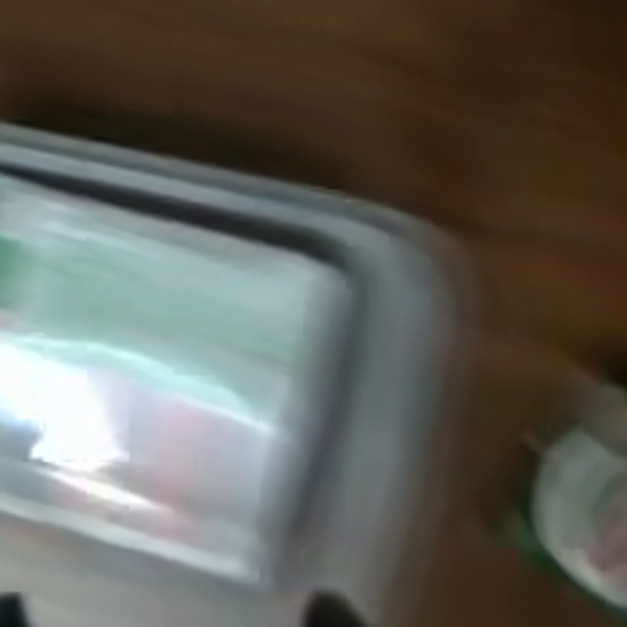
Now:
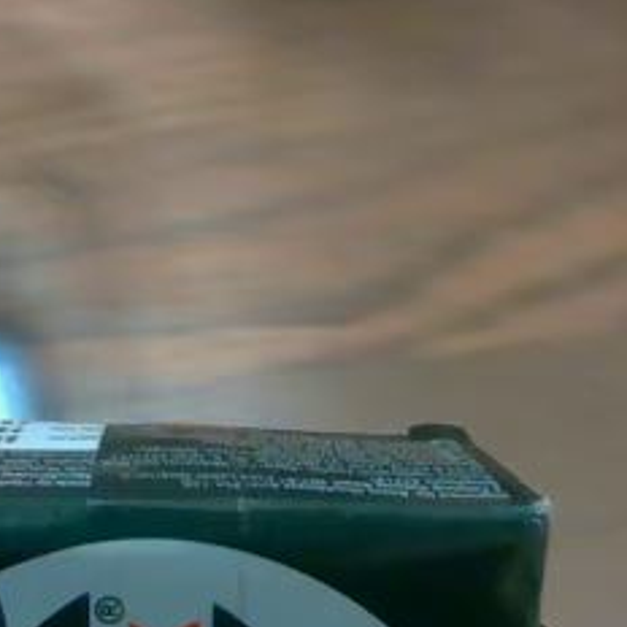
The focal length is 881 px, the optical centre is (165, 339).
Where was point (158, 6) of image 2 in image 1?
[589, 42]
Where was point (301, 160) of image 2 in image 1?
out of view
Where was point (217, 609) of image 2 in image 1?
moved
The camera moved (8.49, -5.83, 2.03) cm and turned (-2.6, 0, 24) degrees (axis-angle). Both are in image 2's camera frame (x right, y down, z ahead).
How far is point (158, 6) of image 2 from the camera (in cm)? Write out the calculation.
In image 1: (589, 42)
Lens distortion: small
Without the rotation = (589, 42) rotated by (2.6, 0, -24) degrees = (429, -153)
Parallax in x = 429 − 158 = 271 px
Pixels from centre = 429 − 165 = 264 px
Depth = (focal length × move right − pixels from centre × move ahead) ÷ parallax = (881 × 8.49 − 264 × 2.03) ÷ 271 = (7479.69 − 535.92) ÷ 271 = 6943.77 ÷ 271 = 25.6 cm
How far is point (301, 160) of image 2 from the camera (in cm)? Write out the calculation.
In image 1: out of view, so can't triangulate
Depth by eye ≈ 26.1 cm
